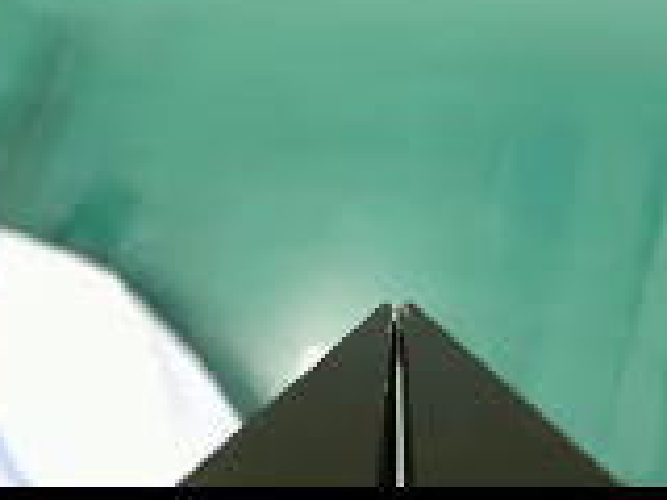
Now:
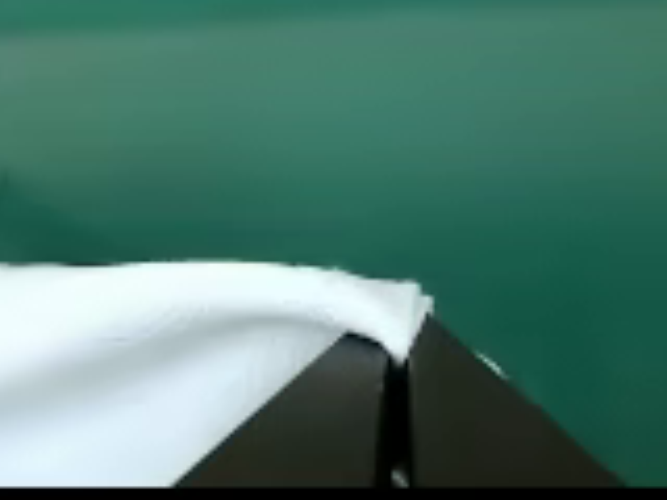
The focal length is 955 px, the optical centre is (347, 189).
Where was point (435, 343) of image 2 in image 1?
on the gripper
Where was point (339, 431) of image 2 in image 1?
on the gripper
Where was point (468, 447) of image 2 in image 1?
on the gripper
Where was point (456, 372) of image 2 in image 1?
on the gripper
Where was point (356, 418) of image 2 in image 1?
on the gripper
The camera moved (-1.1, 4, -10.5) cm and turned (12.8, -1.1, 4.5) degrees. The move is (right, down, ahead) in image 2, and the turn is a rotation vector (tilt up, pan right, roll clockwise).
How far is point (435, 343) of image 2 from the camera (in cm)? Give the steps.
In image 1: it moves with the camera, so can't triangulate
Depth ≈ 14.9 cm
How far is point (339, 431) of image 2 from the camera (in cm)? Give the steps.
In image 1: it moves with the camera, so can't triangulate
Depth ≈ 11.6 cm
